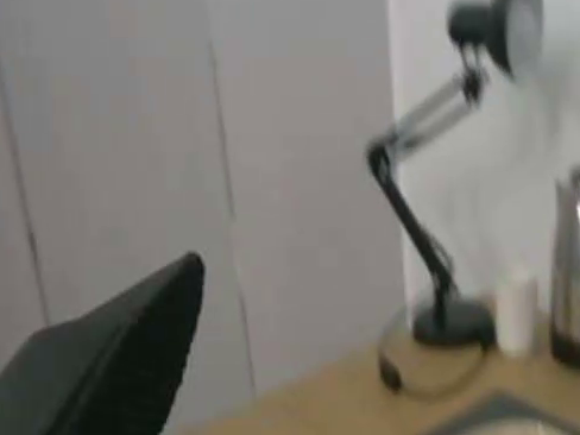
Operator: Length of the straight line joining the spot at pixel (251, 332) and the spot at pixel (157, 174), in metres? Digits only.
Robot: 0.34
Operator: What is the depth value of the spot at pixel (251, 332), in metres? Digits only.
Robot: 1.39
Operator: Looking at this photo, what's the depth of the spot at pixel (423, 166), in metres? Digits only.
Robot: 1.29
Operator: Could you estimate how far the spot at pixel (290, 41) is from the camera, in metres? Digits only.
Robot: 1.30
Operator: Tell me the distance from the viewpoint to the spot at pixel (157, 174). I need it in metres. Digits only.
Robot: 1.29
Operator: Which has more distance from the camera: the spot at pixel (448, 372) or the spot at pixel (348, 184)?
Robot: spot at pixel (348, 184)
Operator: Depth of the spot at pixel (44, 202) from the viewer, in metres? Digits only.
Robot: 1.25
